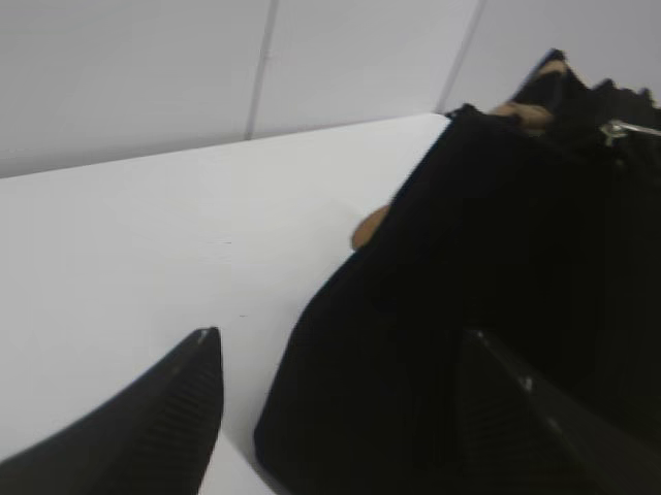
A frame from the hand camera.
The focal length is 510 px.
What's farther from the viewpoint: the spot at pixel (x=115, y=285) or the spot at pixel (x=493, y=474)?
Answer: spot at pixel (x=115, y=285)
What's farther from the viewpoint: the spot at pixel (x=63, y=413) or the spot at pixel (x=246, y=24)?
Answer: spot at pixel (x=246, y=24)
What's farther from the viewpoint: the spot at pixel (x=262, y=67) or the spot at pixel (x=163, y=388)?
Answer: spot at pixel (x=262, y=67)
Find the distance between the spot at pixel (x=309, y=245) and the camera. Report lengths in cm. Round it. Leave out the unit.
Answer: 41
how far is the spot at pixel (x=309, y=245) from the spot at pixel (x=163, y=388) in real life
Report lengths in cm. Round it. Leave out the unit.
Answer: 32
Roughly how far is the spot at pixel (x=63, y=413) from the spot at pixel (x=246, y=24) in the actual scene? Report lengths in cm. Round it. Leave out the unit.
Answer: 37
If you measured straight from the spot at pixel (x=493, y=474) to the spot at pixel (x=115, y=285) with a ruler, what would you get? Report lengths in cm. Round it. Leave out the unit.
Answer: 28
